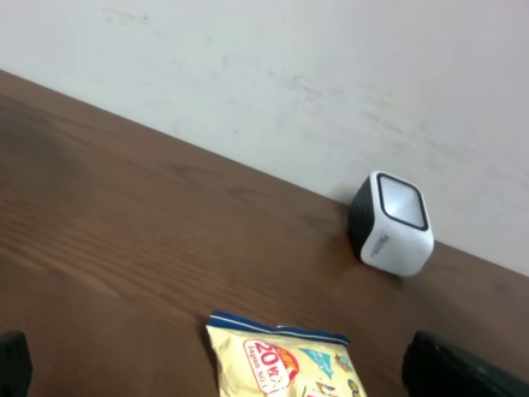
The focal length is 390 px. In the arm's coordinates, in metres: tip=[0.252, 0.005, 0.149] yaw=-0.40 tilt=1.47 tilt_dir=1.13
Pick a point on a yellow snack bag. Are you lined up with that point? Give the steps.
Yellow snack bag: at (290, 384)
Where the gripper would land, going straight down: below the image
Error right in the image ≈ 0.106 m
Error up in the image ≈ 0.096 m
Image right, in the arm's axes = (cos(yaw), sin(yaw)) = (cos(-0.40), sin(-0.40)) = (0.921, -0.389)
Image up, in the arm's axes = (-sin(yaw), cos(yaw)) = (0.389, 0.921)
Move = error right × image right + error up × image up = 0.106 × (0.921, -0.389) + 0.096 × (0.389, 0.921) = (0.135, 0.047) m
Goal = tip + move = (0.252, 0.005) + (0.135, 0.047) = (0.387, 0.052) m
Distance to move = √(0.135² + 0.047²) = 0.143 m
Lined up (within 0.02 m)? 0.143 ≥ 0.02, so no
